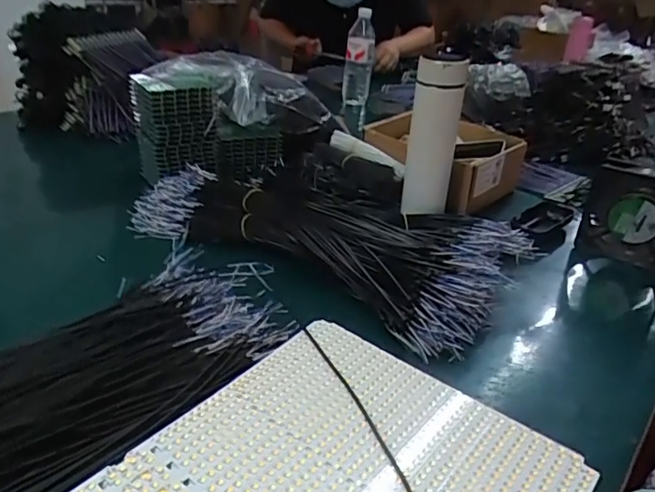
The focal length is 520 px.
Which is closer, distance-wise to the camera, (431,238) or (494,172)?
(431,238)

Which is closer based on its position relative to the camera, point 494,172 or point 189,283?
point 189,283

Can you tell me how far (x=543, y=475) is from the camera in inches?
13.52

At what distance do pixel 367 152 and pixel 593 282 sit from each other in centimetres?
39.1

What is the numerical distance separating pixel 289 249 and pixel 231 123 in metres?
0.293

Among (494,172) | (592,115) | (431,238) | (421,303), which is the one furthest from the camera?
(592,115)

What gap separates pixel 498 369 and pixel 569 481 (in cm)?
16.1

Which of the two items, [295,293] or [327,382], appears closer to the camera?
[327,382]

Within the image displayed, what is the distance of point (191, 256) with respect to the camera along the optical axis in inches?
24.62

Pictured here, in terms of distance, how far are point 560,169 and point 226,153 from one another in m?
0.623

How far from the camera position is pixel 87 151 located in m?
1.024

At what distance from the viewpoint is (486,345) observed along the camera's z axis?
0.522 m

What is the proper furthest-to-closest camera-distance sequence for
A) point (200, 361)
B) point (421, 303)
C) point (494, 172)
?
point (494, 172)
point (421, 303)
point (200, 361)

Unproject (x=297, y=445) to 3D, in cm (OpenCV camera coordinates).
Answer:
(-2.0, 13.5, 35.5)

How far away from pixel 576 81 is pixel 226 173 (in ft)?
2.449

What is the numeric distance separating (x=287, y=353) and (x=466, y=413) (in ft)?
0.495

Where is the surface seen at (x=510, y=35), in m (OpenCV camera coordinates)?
(0.803, -0.924, 2.298)

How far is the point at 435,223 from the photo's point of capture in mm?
669

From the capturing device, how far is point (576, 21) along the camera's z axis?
173.5 cm

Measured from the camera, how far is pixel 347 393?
39.9 centimetres

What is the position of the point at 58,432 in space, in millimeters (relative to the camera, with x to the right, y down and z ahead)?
(-192, 133, 374)

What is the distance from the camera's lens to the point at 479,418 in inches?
15.06

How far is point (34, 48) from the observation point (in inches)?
40.74
